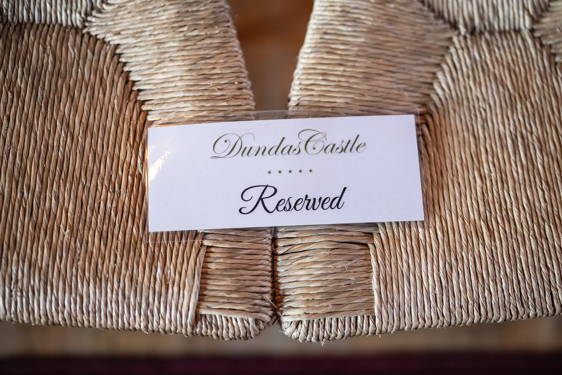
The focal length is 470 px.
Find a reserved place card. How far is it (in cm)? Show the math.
Position in the image: (285, 173)
Edge pixels: (147, 178), (417, 166)
Size in the image = sqrt((417 - 147)^2 + (178 - 166)^2) = 270 px
Real size ≈ 19.8 cm
Distance from the camera = focal length * real size / size in the image = 470 * 19.8 / 270 = 34.5 cm
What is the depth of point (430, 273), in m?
0.330
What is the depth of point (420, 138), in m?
0.350
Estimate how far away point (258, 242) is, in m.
0.338
